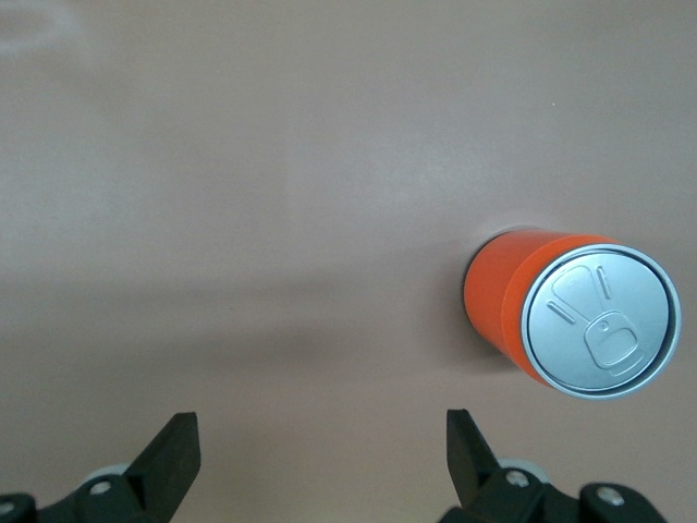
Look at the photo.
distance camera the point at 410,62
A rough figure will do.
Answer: Approx. 23 in.
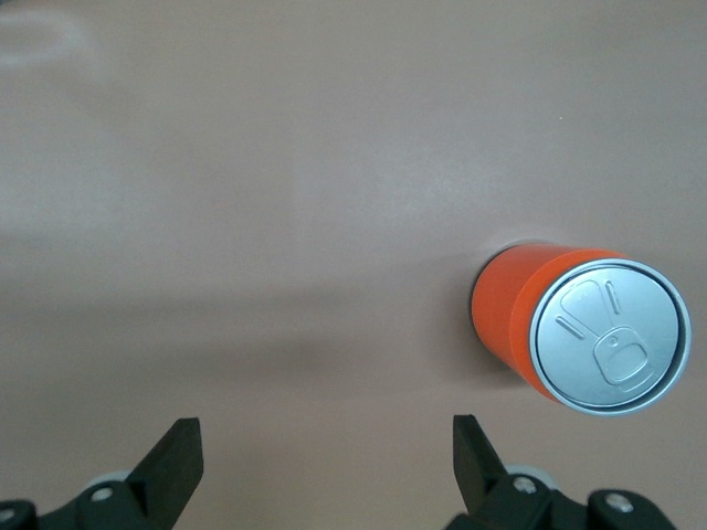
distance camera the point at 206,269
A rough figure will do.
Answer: Approx. 25 in.
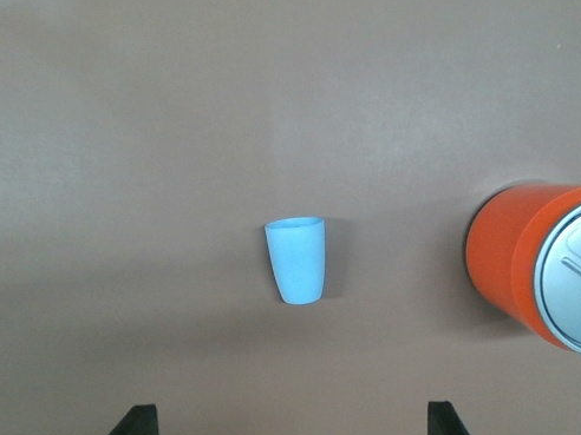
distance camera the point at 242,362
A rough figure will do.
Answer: Approx. 26 in.
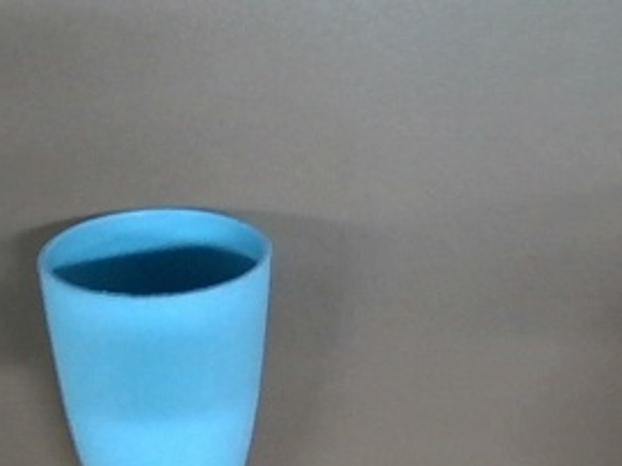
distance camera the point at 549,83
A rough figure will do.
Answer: Approx. 13 in.
